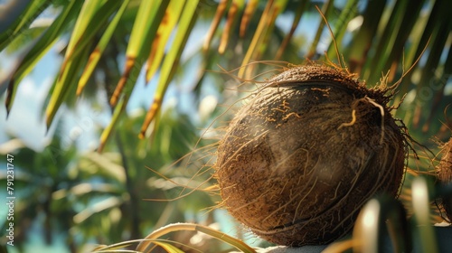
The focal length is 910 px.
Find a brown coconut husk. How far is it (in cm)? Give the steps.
Position in the image: (309, 155)
Edges: (231, 213), (390, 96)
Span in pixels = √((390 − 231)² + (213 − 96)²) = 197 px
Physical span ≈ 13.3 cm
Distance = focal length × physical span / span in pixels = 910 × 13.3 / 197 = 61.4 cm
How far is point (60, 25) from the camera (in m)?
0.615
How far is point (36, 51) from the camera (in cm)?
60.7
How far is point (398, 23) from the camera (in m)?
0.728
